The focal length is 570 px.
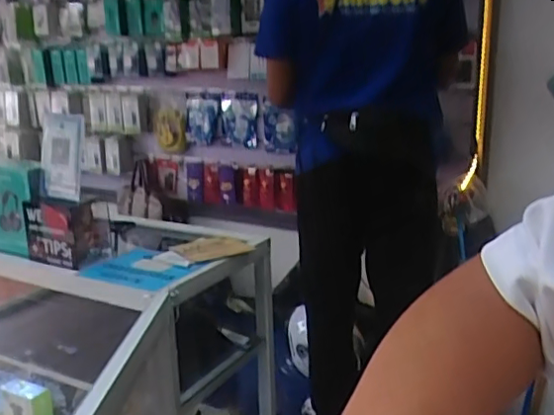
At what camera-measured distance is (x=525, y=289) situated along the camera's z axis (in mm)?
360

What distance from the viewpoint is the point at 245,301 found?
2.52 m

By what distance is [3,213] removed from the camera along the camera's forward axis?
1.39 meters

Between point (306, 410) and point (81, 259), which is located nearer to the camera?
point (81, 259)

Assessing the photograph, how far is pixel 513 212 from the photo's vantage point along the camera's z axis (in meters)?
1.83

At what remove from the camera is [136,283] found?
3.780 ft

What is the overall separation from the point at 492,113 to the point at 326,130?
0.53m

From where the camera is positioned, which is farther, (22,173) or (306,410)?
(306,410)

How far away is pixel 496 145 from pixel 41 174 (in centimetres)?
126.4

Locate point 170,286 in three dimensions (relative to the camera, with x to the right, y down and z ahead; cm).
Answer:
(-20.2, 15.0, 110.0)

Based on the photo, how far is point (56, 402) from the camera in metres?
1.55

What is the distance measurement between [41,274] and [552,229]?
45.67 inches

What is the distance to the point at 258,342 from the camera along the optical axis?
4.633 feet

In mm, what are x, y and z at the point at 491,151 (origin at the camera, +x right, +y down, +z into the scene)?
(640, -167, 1693)

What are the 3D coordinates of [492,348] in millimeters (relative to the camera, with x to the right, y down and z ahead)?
(134, 88, 353)

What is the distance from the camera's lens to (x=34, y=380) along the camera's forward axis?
1475mm

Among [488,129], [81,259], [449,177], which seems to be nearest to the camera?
[81,259]

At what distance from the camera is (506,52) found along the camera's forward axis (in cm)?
166.2

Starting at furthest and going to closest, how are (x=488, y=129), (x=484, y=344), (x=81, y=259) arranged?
(x=488, y=129)
(x=81, y=259)
(x=484, y=344)

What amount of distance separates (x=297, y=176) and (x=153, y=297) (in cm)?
54.0

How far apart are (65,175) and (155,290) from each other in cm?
49.7

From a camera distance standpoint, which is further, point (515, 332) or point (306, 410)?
point (306, 410)

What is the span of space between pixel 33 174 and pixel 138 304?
1.644 ft
